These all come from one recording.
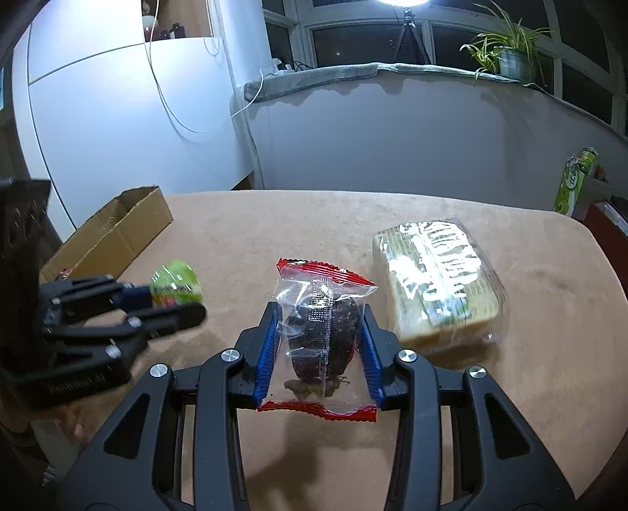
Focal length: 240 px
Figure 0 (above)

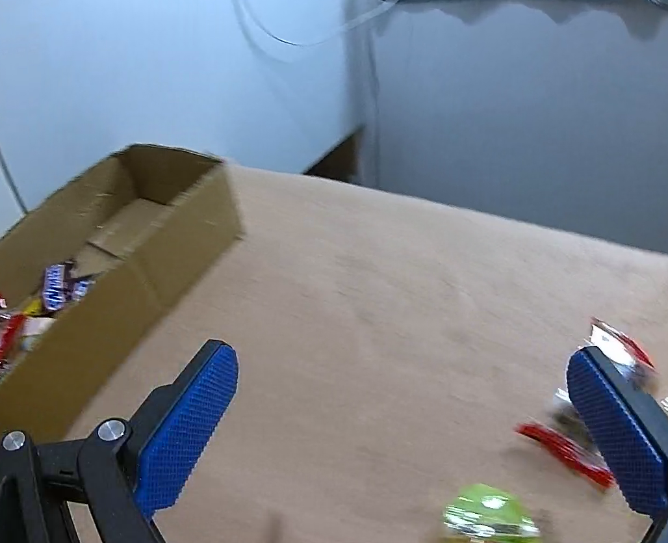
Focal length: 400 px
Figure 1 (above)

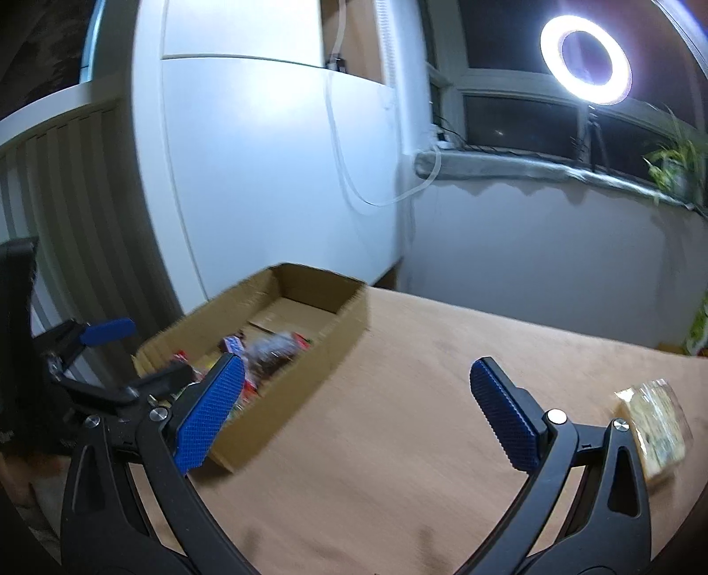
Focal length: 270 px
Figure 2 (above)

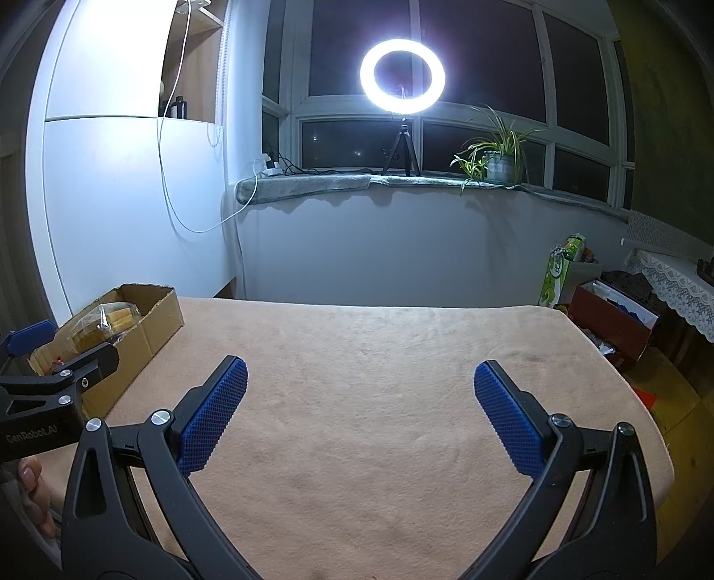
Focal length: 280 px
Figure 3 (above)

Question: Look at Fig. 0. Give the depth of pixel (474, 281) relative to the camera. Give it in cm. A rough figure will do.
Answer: about 14 cm

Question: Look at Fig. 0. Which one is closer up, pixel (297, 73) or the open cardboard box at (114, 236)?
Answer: the open cardboard box at (114, 236)

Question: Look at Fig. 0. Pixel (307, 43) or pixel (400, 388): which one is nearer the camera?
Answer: pixel (400, 388)

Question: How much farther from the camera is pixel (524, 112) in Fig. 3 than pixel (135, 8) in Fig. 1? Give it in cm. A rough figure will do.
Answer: 93 cm

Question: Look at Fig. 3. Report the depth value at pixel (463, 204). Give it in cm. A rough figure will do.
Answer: about 77 cm

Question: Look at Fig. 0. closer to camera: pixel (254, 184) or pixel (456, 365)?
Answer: pixel (456, 365)

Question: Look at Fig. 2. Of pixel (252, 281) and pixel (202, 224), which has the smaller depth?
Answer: pixel (202, 224)

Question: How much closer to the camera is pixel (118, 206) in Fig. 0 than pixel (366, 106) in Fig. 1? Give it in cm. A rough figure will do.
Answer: 37 cm

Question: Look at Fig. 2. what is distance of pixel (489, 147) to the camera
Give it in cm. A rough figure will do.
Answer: about 120 cm

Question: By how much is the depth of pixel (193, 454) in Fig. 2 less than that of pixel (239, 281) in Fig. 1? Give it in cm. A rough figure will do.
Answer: 22 cm

